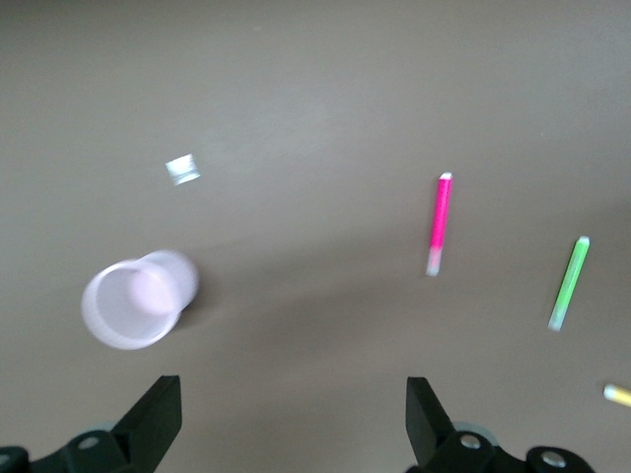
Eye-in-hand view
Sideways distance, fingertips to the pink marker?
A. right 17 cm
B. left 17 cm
A
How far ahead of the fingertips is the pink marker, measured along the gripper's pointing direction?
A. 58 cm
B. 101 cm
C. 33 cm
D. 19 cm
C
